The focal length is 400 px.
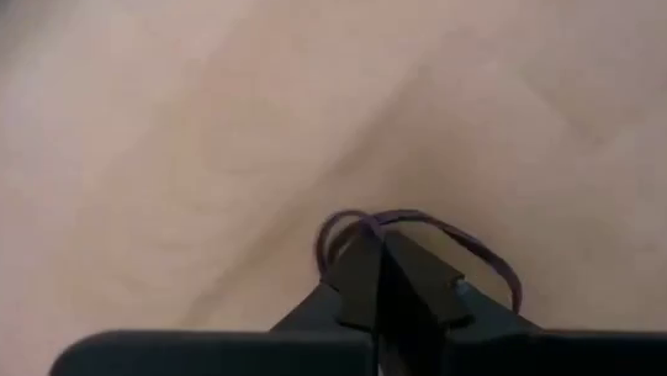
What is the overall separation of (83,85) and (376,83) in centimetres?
8.9

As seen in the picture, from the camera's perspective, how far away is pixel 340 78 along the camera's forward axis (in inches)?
4.23

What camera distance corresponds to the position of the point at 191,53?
0.11 metres

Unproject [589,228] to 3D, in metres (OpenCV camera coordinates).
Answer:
(0.065, 0.010, 0.099)

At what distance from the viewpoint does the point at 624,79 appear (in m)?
0.10

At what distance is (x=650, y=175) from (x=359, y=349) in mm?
99

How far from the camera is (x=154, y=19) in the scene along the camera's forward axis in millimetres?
116

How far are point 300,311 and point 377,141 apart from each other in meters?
0.06

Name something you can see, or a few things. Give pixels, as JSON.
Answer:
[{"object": "dark rubber band", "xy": [477, 245]}]

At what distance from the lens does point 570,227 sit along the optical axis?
10.0 cm

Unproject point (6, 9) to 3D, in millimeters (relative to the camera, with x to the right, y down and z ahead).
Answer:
(-101, -55, 124)

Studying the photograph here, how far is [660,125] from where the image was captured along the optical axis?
0.10 m

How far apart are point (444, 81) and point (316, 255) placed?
58mm

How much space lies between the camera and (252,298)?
0.384 feet

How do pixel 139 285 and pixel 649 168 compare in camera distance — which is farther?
pixel 139 285

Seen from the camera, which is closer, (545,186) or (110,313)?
(545,186)

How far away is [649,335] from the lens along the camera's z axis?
0.116ft
